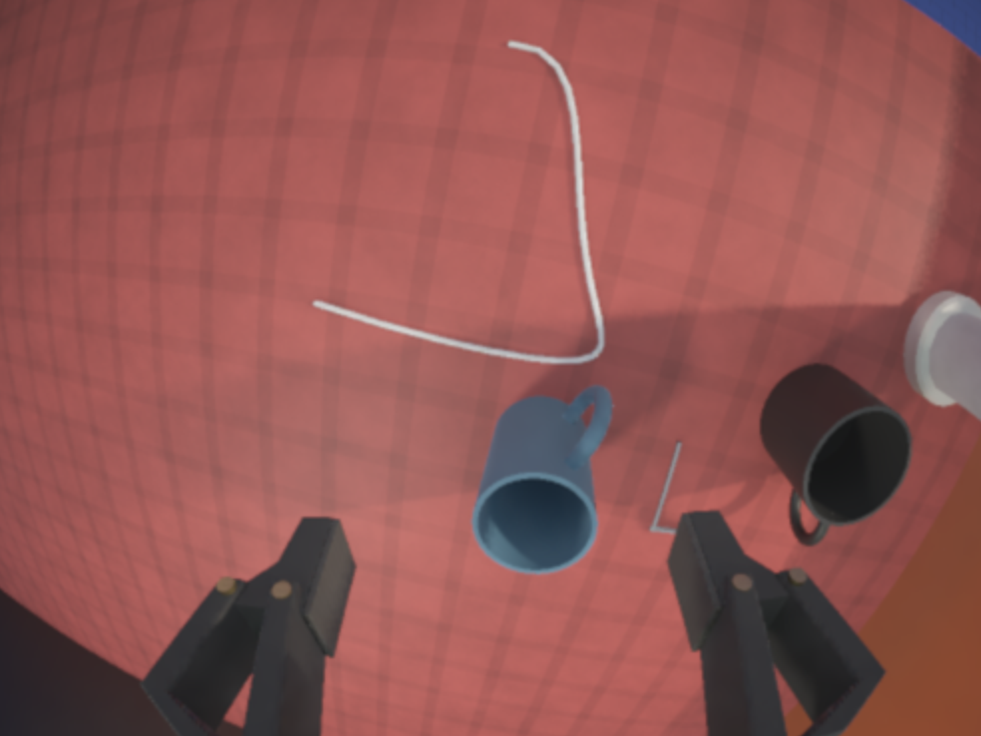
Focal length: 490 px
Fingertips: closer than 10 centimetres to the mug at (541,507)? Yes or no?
no

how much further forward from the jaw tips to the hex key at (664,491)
17.9 centimetres

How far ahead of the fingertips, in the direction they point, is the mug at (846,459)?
15.6 centimetres

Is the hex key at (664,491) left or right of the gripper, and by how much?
11.9 centimetres to the right

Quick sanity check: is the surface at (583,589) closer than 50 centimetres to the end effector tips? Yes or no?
yes

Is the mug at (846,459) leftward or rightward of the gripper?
right

